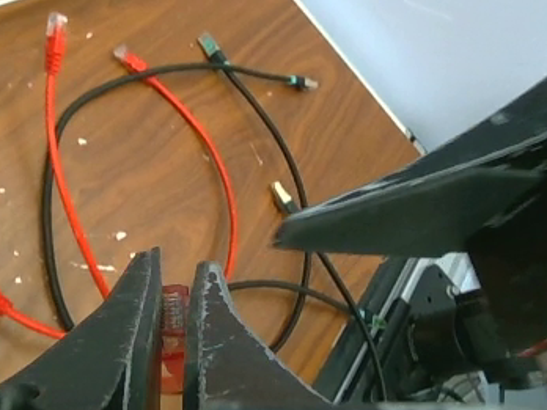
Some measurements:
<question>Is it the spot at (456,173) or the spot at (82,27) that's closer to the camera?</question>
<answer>It's the spot at (456,173).</answer>
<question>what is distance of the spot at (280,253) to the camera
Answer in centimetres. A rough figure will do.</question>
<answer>About 58 cm.</answer>
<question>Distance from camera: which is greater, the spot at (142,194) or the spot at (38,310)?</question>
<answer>The spot at (142,194), I'd say.</answer>
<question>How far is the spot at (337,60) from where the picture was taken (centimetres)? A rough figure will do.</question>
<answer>I'd say 75 cm.</answer>
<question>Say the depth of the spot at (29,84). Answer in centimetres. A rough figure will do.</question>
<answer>47 cm, roughly.</answer>
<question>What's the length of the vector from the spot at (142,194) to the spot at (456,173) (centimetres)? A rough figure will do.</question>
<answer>Close to 36 cm.</answer>
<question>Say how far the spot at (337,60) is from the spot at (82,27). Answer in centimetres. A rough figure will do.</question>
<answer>Looks like 34 cm.</answer>
